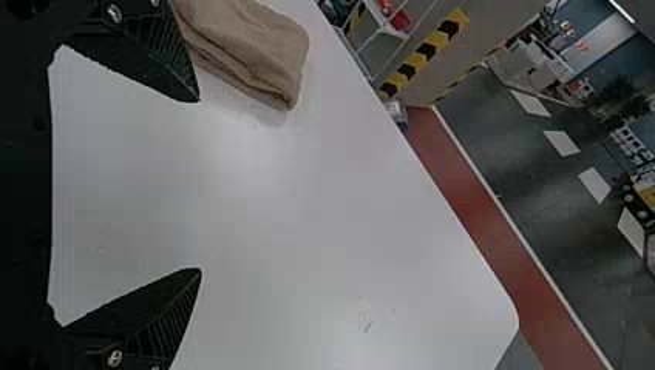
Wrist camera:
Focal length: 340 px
How far is point (x=390, y=28) from where the picture was taken in centimetres?
Maybe 211.7 centimetres.
Estimate how far from the lens point (x=595, y=239) is. [centimetres]
It's 406.4 centimetres away.
Give me the range from the camera to the towel located at (x=246, y=45). [centimetres]
42.2 centimetres, roughly.
